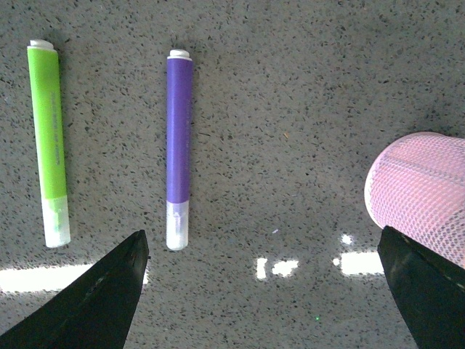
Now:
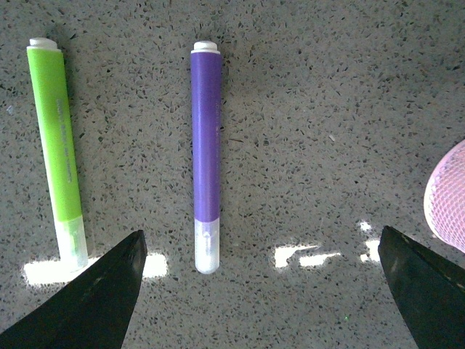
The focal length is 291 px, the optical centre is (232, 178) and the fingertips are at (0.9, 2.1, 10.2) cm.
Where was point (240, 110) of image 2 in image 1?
[208, 108]
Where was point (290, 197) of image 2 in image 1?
[251, 185]
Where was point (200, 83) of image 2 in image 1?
[174, 84]
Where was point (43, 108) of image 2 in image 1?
[38, 100]
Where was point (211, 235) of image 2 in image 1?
[180, 216]
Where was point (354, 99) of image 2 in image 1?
[304, 103]
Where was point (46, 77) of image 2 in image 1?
[42, 73]
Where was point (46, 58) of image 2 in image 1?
[44, 57]
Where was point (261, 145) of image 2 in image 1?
[226, 139]
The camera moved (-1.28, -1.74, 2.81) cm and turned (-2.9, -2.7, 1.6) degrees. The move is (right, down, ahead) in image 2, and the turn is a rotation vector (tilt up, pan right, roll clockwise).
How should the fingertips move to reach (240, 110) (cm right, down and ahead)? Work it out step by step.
Match in image 1: (208, 108)
Lens distortion: small
With the camera's turn undone = (208, 108) rotated by (2.9, 2.7, -1.6) degrees = (219, 93)
Shift in x = 219 - 240 = -21 px
Pixels from centre = 219 - 232 = -13 px
Depth = (focal length * move right - pixels from centre * move ahead) / shift = (291 * (-1.28) - (-13) * 2.81) / (-21) = (-372.48 - (-36.53)) / (-21) = -335.95 / (-21) = 16.0 cm
Right of the camera = (x - centre x) * depth / focal length = (240 - 232) * 16.0 / 291 = 0.4 cm
Down from the camera = (y - centre y) * depth / focal length = (110 - 178) * 16.0 / 291 = -3.7 cm
From the fingertips = (right, down, depth) - fingertips = (0.4, -3.7, 16.0) - (0.9, 2.1, 10.2) = (-0.5, -5.8, 5.8) cm
Is that point where the fingertips would close? no
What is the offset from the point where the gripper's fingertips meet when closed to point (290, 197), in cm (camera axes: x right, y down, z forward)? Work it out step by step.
Match in image 1: (251, 185)
Lens distortion: small
With the camera's turn undone = (251, 185) rotated by (2.9, 2.7, -1.6) degrees = (265, 170)
Shift in y = 170 - 197 = -27 px
Pixels from centre = 170 - 178 = -8 px
Depth = (focal length * move down - pixels from centre * move ahead) / shift = (291 * (-1.74) - (-8) * 2.81) / (-27) = (-506.34 - (-22.48)) / (-27) = -483.86 / (-27) = 17.9 cm
Right of the camera = (x - centre x) * depth / focal length = (290 - 232) * 17.9 / 291 = 3.6 cm
Down from the camera = (y - centre y) * depth / focal length = (197 - 178) * 17.9 / 291 = 1.2 cm
From the fingertips = (right, down, depth) - fingertips = (3.6, 1.2, 17.9) - (0.9, 2.1, 10.2) = (2.7, -0.9, 7.7) cm
Is that point where the fingertips would close? no
